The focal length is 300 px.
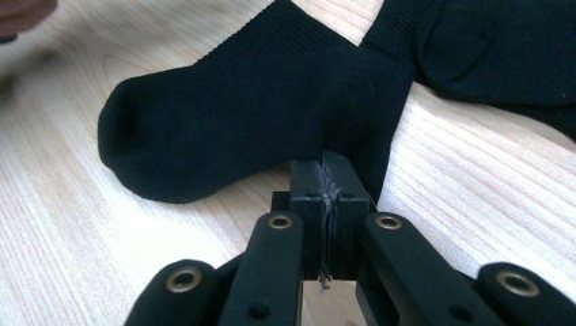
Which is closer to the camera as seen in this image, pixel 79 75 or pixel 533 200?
pixel 533 200

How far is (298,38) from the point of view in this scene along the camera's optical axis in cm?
16.9

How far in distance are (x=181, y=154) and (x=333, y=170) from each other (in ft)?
0.284

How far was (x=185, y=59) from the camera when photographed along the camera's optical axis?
17.9 cm

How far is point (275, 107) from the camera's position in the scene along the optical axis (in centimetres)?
14.8

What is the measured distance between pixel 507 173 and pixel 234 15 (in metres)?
0.175

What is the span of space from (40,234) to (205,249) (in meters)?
0.085

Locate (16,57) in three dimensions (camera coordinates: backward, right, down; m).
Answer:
(-0.199, -0.183, -0.071)

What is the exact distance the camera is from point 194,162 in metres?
0.141

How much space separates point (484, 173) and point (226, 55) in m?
0.146

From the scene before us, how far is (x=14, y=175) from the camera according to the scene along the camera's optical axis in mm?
158

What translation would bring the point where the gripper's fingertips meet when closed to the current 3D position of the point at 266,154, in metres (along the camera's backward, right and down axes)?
(-0.019, -0.018, -0.010)

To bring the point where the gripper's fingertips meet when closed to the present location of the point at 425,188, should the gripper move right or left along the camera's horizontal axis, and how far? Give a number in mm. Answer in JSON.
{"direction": "right", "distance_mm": 52}

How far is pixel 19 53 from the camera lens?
20.0 cm

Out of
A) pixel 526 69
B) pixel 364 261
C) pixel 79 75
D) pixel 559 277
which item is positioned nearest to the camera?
pixel 364 261

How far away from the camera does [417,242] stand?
0.208 ft

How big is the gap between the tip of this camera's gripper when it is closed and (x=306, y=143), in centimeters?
2.3

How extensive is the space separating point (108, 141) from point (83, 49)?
0.091 meters

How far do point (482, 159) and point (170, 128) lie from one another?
0.503 ft

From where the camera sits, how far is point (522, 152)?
13.1 centimetres

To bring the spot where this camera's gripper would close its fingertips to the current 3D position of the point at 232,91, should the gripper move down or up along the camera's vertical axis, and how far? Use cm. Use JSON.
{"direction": "up", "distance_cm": 4.5}

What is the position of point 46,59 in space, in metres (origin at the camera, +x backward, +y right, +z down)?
(-0.195, -0.160, -0.069)

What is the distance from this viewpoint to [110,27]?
20.0 cm

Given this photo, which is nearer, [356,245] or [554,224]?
[356,245]

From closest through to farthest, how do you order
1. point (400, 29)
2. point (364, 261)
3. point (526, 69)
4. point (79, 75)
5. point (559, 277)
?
point (364, 261)
point (559, 277)
point (526, 69)
point (400, 29)
point (79, 75)

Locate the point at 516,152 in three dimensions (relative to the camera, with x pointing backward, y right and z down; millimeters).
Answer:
(-132, 103, -4)

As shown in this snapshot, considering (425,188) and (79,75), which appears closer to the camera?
(425,188)
